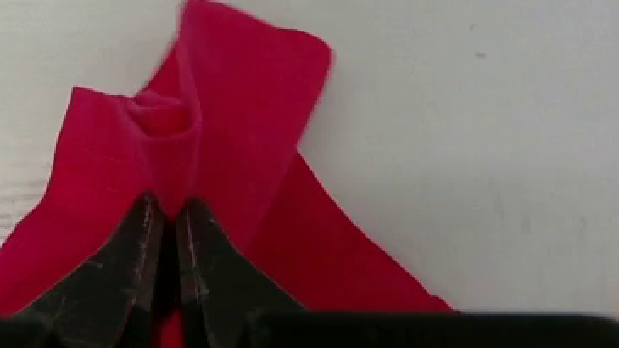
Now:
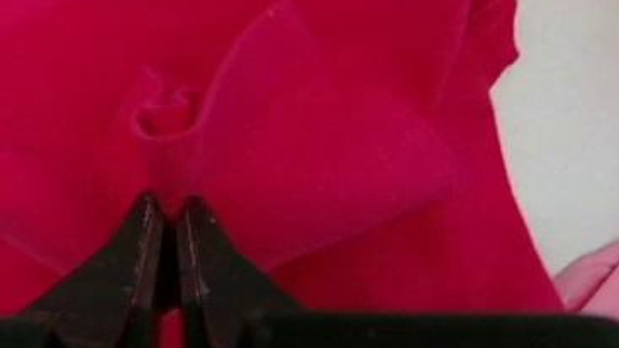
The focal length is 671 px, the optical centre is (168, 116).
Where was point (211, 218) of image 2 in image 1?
on the gripper
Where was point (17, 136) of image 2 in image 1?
out of view
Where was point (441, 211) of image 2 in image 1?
out of view
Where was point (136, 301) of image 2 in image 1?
on the gripper
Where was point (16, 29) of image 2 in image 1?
out of view
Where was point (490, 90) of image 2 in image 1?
out of view
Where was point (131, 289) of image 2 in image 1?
on the gripper
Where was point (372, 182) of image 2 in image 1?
out of view
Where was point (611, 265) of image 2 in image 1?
out of view
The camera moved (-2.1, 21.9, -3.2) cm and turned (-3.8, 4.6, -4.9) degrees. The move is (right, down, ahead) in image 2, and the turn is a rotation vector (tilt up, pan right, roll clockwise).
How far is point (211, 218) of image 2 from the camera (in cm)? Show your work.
In image 1: it moves with the camera, so can't triangulate
Depth by eye ≈ 12.4 cm
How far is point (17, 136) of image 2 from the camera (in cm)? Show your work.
In image 1: out of view, so can't triangulate
Depth by eye ≈ 22.1 cm
